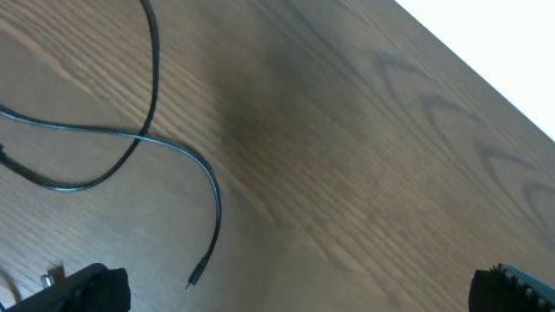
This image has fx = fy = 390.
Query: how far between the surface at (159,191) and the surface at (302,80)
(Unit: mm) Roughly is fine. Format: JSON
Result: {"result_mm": 205}
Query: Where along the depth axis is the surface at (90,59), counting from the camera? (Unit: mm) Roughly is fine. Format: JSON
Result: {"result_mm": 396}
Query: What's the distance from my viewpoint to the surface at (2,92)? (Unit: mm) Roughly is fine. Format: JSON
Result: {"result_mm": 368}
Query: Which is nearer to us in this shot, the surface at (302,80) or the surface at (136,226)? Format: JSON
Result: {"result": "surface at (136,226)"}
